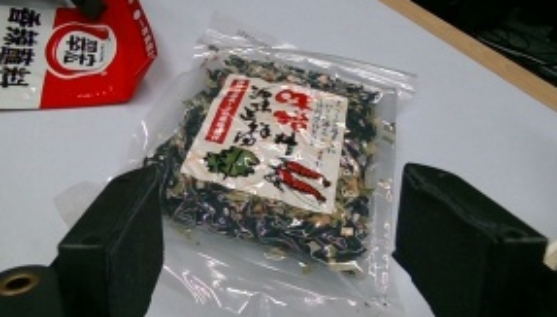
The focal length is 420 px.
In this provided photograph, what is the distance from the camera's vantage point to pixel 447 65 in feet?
1.392

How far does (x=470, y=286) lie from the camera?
7.4 cm

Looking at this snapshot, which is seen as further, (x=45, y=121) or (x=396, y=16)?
(x=396, y=16)

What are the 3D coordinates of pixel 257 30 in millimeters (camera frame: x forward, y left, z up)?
(422, 22, 127)

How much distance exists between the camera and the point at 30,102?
0.311 m

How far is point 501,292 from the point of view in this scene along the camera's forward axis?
7.1 cm

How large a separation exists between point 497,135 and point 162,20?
0.325 m

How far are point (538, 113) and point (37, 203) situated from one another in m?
0.410

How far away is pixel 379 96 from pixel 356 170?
0.301 ft

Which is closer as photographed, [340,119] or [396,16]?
[340,119]

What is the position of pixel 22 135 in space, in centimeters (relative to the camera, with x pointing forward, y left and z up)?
(29.1, 18.5, 1.7)

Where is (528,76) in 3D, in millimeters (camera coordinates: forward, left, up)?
(466, -262, 86)

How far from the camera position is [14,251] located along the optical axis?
0.757 ft

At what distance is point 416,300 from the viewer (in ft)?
0.804

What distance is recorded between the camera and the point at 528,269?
0.070 m

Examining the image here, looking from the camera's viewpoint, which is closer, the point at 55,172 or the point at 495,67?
the point at 55,172

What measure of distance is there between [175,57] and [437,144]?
235 mm

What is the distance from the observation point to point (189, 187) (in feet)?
0.846

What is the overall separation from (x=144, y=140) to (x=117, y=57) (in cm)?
10.0

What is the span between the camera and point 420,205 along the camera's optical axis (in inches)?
3.55

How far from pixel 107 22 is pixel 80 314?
0.361 m

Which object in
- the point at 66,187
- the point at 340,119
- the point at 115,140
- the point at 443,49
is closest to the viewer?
the point at 66,187

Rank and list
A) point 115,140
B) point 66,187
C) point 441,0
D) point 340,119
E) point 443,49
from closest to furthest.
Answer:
point 66,187 < point 115,140 < point 340,119 < point 443,49 < point 441,0
